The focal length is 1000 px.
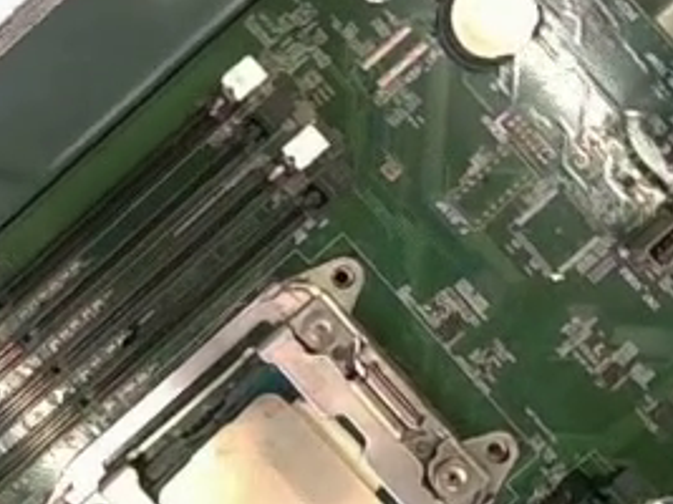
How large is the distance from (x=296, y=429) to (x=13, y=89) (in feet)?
0.37

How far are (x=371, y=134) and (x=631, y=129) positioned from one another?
62 mm

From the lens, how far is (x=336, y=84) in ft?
0.79

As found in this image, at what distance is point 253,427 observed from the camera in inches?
9.11

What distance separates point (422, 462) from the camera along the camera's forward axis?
0.24 m

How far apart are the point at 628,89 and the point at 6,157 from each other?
0.482 ft

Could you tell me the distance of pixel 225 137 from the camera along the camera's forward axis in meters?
0.23

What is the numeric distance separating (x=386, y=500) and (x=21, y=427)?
88 mm

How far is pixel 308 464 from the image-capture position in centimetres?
23.3

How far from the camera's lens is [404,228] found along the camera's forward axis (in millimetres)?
242

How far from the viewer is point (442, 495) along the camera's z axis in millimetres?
239

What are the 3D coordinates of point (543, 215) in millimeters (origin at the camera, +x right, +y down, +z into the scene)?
(48, -9, 246)

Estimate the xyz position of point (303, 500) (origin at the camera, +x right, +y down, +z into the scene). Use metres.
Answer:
(-0.008, 0.057, 0.233)

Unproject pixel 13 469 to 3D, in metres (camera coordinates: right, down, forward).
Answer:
(-0.077, 0.052, 0.233)

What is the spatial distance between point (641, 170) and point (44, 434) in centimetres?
15.6

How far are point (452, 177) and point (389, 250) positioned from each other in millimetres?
23

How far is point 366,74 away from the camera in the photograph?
240 mm

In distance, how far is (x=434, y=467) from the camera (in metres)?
0.24
